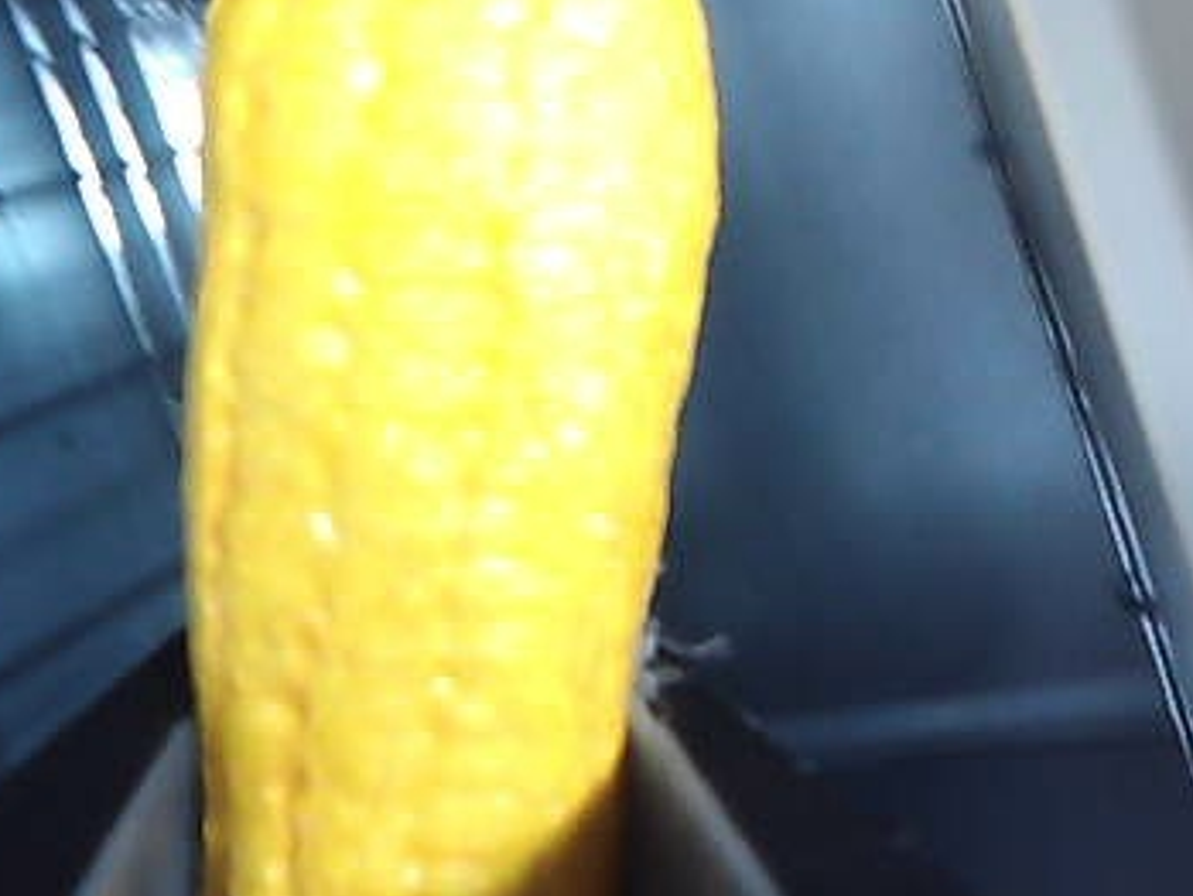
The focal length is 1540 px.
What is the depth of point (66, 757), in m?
0.104
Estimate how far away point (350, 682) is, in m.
0.098
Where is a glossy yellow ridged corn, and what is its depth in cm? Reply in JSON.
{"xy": [459, 70], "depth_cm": 9.2}
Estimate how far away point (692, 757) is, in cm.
10.5
